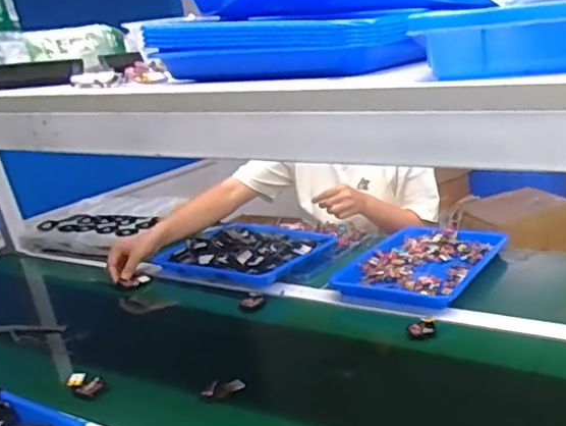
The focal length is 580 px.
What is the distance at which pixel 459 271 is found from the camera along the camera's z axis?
3.262 ft

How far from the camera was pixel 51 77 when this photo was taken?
2.565 feet

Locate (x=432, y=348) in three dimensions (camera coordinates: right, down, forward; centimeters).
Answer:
(22.6, 20.4, 84.4)

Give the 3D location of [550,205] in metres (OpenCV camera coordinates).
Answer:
(1.214, -0.040, 2.468)

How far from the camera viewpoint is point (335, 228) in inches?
49.59

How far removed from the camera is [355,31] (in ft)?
1.607

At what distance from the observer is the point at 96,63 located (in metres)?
0.986

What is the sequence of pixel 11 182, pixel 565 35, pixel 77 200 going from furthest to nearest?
1. pixel 77 200
2. pixel 11 182
3. pixel 565 35

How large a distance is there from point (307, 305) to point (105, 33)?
51.8 cm

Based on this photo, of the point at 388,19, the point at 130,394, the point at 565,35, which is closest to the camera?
the point at 565,35

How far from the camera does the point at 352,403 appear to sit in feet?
4.622

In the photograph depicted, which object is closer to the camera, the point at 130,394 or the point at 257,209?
the point at 130,394

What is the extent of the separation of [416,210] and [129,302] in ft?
2.070

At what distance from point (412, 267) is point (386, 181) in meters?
0.306

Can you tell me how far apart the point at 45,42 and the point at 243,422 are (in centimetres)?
58.5

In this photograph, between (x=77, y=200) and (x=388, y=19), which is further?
(x=77, y=200)

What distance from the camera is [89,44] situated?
3.180ft

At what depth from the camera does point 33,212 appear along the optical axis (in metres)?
1.509

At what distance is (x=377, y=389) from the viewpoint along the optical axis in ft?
4.487

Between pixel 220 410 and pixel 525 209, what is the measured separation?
2.048m

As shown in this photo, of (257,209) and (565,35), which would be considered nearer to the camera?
(565,35)

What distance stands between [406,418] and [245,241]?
0.592m

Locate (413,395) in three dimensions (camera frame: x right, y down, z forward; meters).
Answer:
(0.314, 0.439, 1.337)
